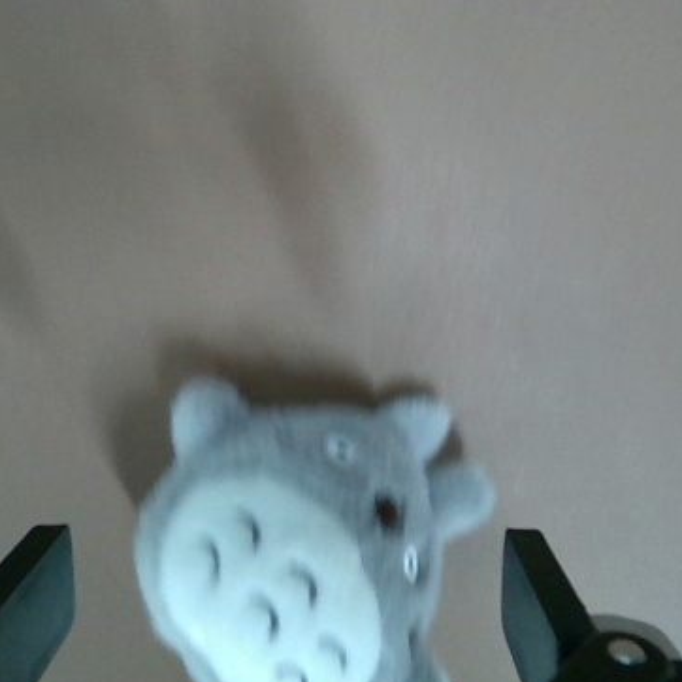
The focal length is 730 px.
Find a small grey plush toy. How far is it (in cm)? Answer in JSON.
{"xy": [296, 526], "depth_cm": 19.3}
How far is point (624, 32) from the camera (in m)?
0.20
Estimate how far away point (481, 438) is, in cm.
24.7
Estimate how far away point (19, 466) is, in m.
0.23
